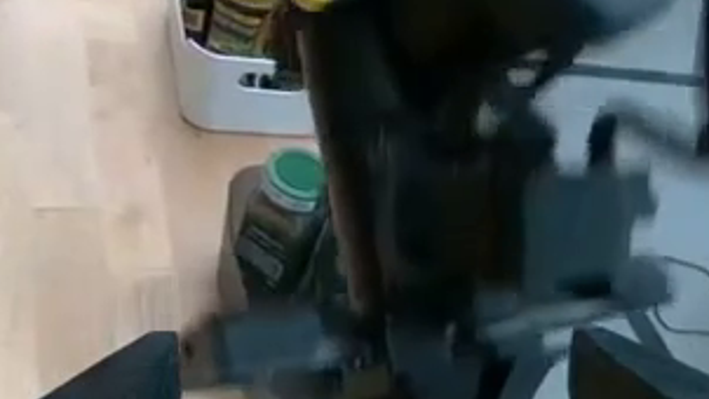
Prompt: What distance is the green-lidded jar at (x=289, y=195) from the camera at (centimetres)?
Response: 45.3 centimetres

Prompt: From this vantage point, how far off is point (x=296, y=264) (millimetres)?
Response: 488 millimetres

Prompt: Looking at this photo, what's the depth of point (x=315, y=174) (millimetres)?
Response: 467 millimetres

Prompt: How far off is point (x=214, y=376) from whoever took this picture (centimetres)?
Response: 21.0 centimetres

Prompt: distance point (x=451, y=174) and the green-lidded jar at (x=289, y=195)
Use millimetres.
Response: 227 millimetres

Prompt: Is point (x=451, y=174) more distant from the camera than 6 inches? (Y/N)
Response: Y

